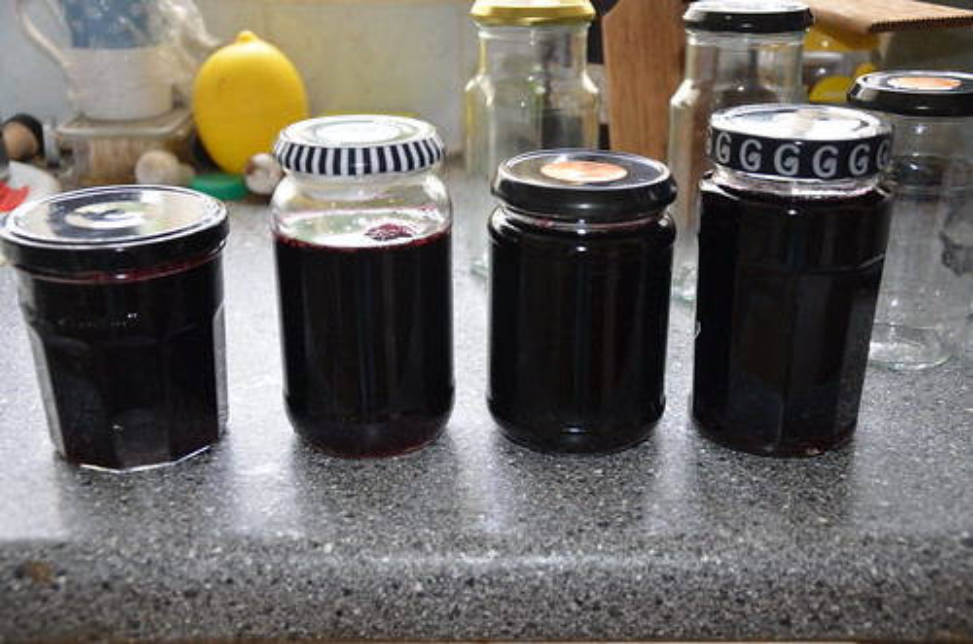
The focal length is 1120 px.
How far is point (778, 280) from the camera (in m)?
0.614
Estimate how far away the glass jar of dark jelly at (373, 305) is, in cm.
61.7
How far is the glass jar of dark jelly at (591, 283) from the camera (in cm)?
61.2
